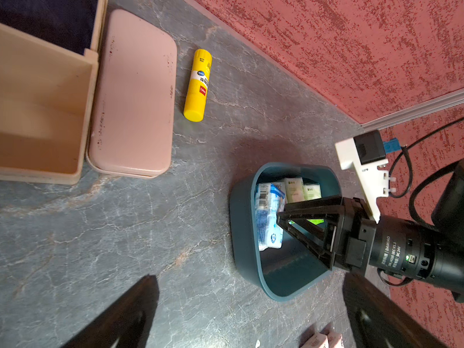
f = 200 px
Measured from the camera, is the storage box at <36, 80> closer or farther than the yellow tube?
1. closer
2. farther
1
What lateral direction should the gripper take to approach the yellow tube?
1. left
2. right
1
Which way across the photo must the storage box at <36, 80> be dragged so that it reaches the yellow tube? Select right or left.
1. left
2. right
2
